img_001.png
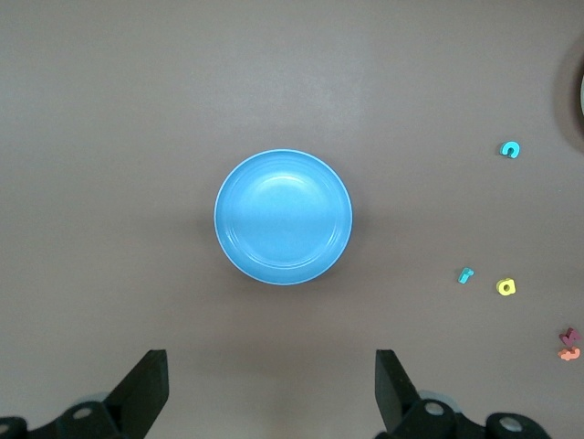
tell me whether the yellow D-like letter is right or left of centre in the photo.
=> Right
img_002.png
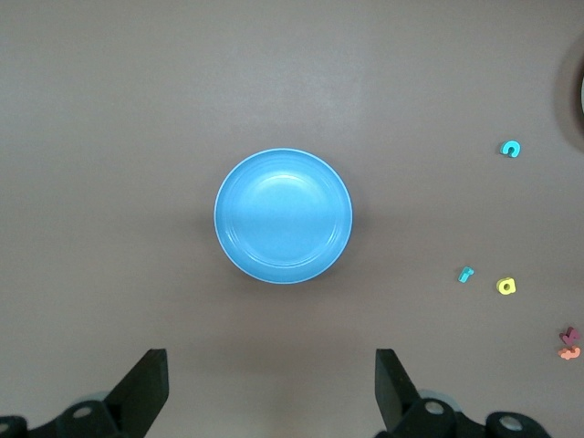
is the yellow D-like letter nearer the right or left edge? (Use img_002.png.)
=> Right
